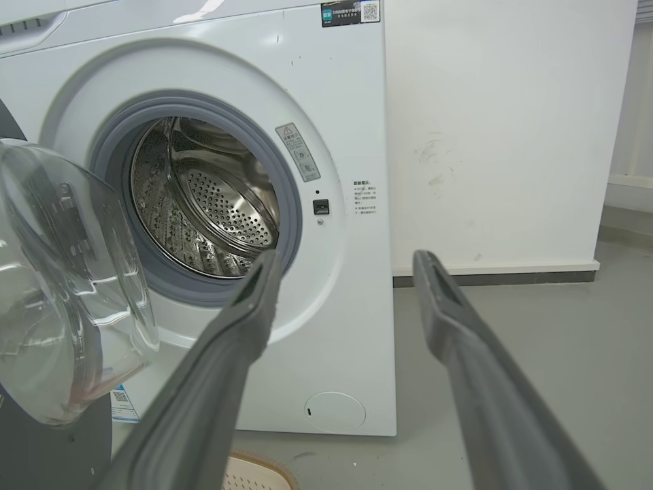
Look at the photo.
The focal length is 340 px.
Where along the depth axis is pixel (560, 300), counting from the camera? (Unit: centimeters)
101

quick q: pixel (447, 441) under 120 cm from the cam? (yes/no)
Yes.

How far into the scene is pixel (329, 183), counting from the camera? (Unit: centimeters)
48

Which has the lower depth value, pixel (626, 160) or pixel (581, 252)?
pixel (581, 252)

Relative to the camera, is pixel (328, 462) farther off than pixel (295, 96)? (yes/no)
Yes.

